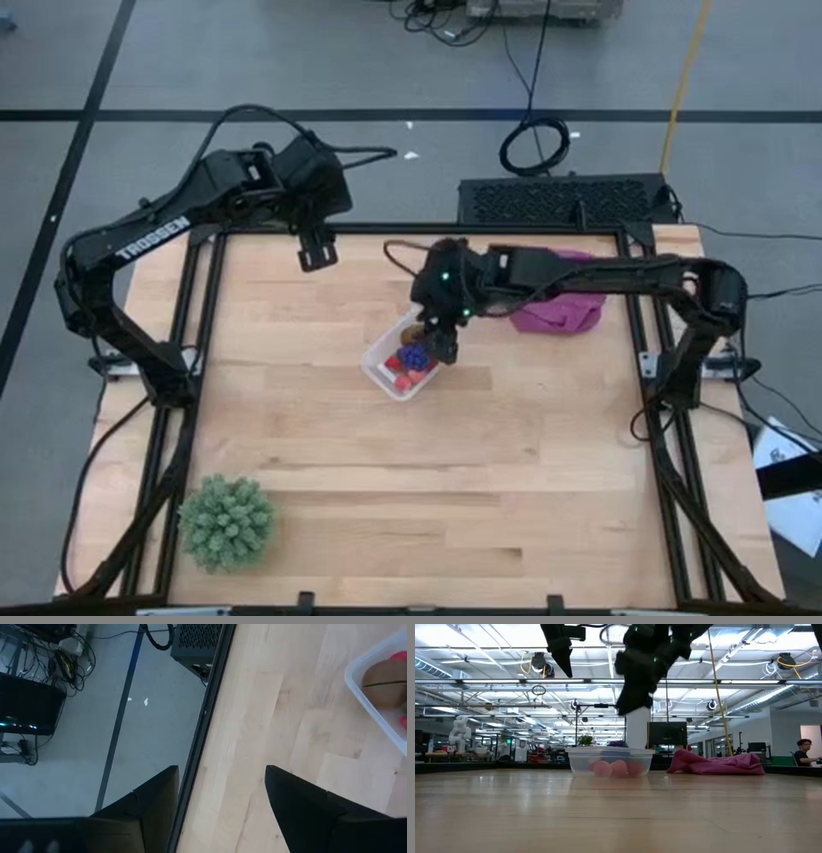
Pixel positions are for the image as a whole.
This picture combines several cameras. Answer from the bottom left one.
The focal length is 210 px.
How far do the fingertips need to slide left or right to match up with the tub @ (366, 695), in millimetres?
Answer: right 213 millimetres
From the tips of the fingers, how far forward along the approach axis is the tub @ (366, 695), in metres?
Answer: 0.190 metres
